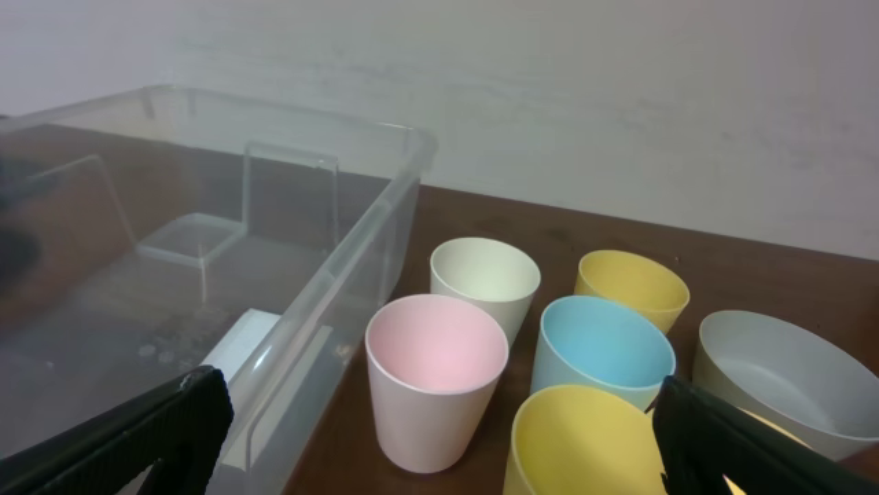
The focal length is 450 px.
How far is the white bowl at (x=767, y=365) in front of your fingers, counting only the direction they point in m? Answer in JSON.
=> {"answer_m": 0.222}
would 0.1 m of forward travel leave the gripper short of the yellow cup at (x=621, y=277)
Answer in JSON.
=> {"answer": true}
How far is the pink cup at (x=437, y=349) from my fingertips in m? Answer in JSON.
=> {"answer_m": 0.191}
How far must I translate sideways so my jaws align with the yellow cup at (x=621, y=277) in m? Answer in JSON. Positive means left.
=> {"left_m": -0.145}
Is the white bowl left or right of the robot hand? Answer in JSON.
=> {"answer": "right"}
